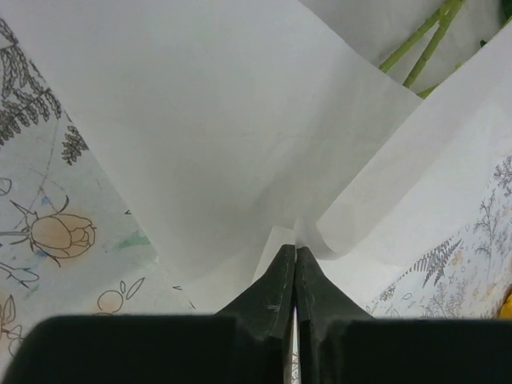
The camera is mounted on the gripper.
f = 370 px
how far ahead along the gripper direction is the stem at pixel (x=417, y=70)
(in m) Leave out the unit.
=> 0.122
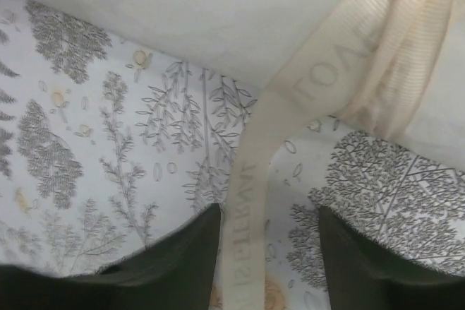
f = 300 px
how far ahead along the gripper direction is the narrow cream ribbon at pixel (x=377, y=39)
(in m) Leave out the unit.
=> 0.015
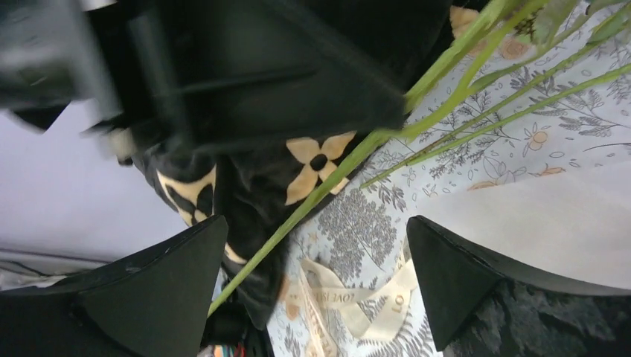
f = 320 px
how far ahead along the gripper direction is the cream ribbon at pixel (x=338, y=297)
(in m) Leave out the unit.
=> 0.058
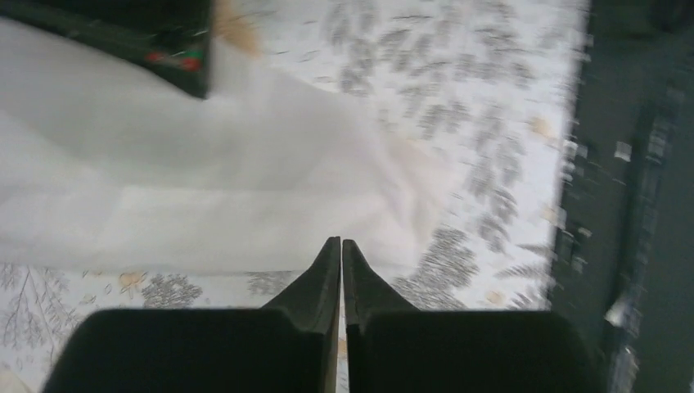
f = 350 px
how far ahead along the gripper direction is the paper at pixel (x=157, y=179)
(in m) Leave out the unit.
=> 0.089
